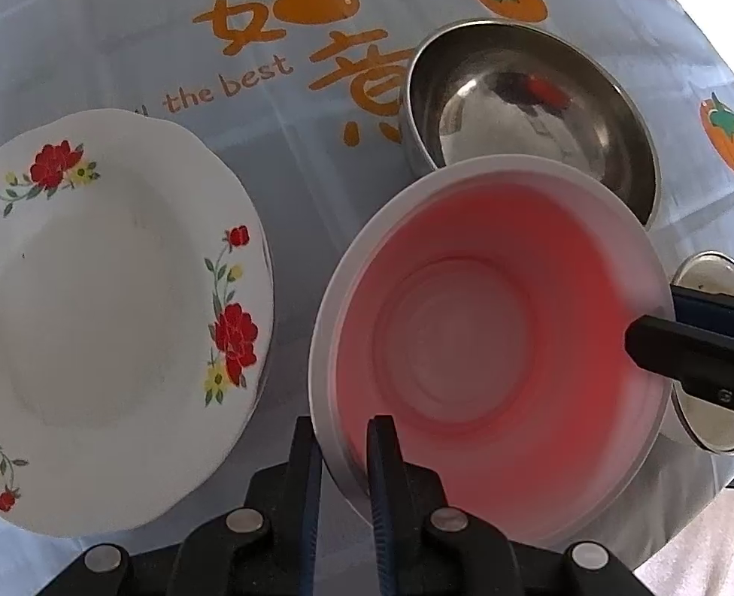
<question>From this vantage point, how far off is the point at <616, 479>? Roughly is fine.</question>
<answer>13 cm</answer>
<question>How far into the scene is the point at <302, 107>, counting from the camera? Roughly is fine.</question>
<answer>23 cm</answer>
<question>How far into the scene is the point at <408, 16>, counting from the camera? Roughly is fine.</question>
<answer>26 cm</answer>
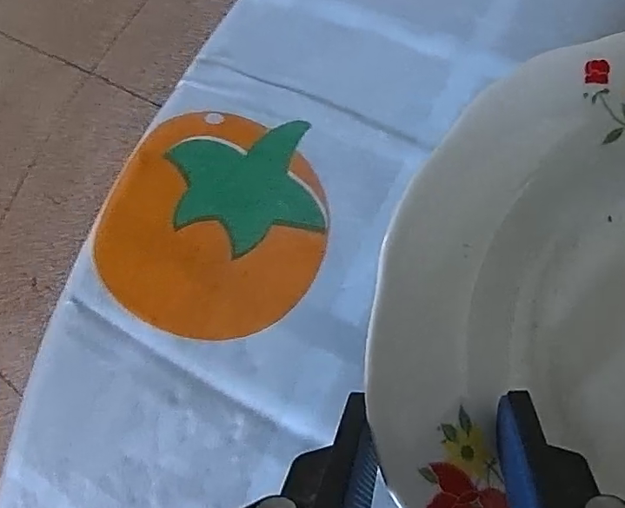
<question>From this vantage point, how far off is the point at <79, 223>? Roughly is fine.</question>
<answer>122 cm</answer>
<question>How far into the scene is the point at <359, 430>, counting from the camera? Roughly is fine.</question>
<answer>10 cm</answer>
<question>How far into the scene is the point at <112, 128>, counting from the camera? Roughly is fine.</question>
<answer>126 cm</answer>
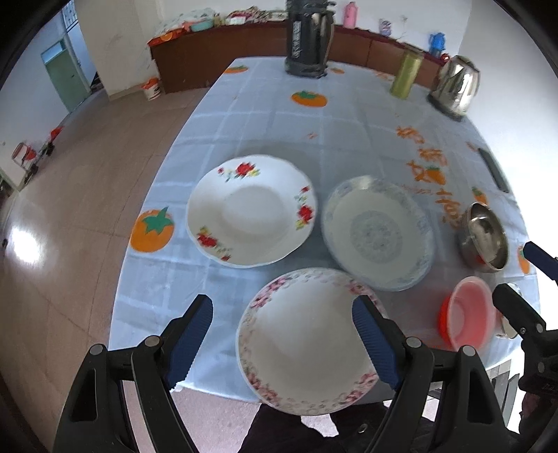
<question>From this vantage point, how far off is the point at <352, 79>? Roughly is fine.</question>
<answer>52 cm</answer>
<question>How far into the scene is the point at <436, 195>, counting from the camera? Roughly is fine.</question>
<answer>33 cm</answer>
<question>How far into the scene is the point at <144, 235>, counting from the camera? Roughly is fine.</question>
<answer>30 cm</answer>
